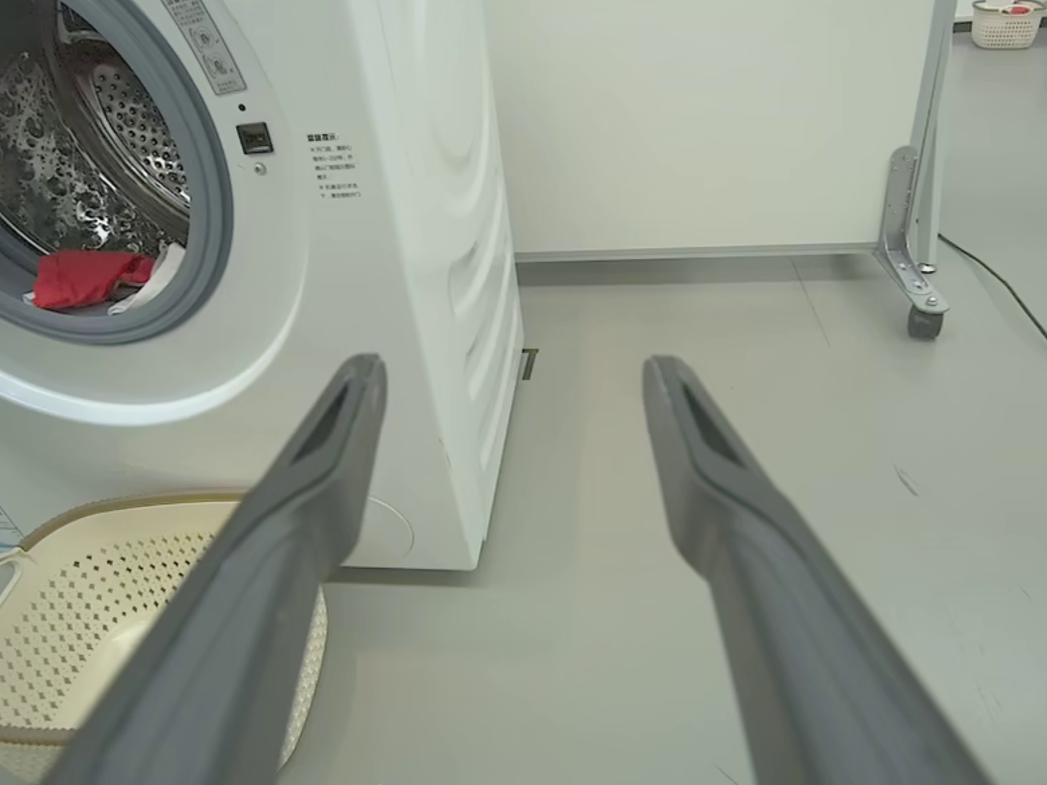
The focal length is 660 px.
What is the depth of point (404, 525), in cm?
62.6
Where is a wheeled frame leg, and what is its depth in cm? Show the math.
Pixel: (902, 165)
Endpoints: (890, 169), (922, 338)
Size in pixels = √((922 - 890)² + (338 - 169)²) = 172 px
Physical size ≈ 26.1 cm
Distance = focal length · physical size / size in pixels = 660 · 26.1 / 172 = 100.2 cm
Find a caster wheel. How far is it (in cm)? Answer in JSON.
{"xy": [921, 320], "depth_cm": 92.0}
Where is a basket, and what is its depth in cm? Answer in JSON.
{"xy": [2, 693], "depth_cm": 53.4}
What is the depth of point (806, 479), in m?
0.739
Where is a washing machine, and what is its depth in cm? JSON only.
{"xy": [140, 28], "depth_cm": 42.2}
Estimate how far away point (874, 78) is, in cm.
90.2
